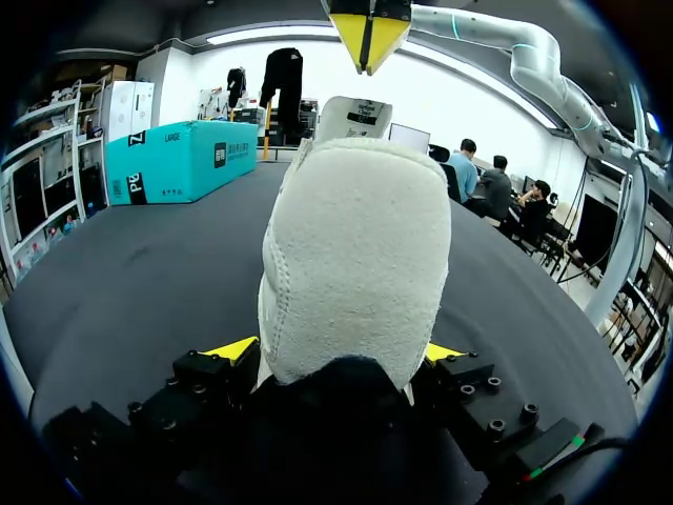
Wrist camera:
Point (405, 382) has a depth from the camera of 7.1 cm.
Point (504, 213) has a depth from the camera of 219.9 cm.
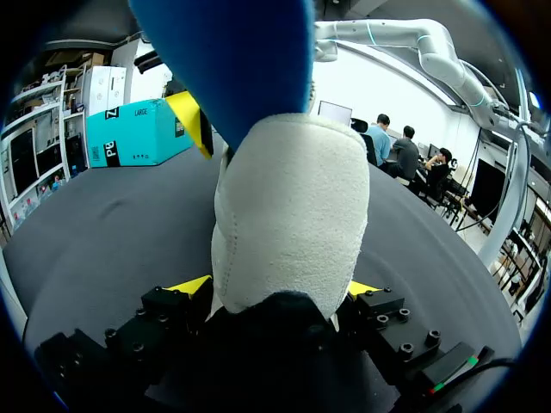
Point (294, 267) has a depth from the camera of 5.8 cm.
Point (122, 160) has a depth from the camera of 32.2 cm.
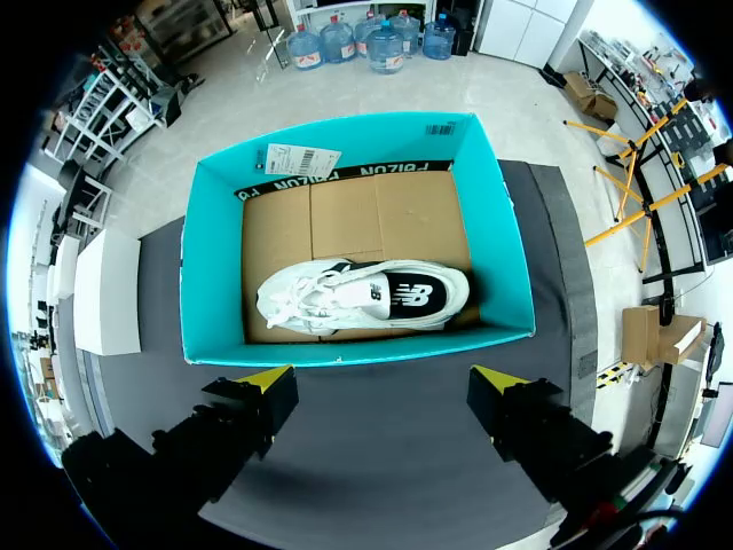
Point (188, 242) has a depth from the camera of 23.7 cm.
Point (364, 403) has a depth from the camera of 34.9 cm.
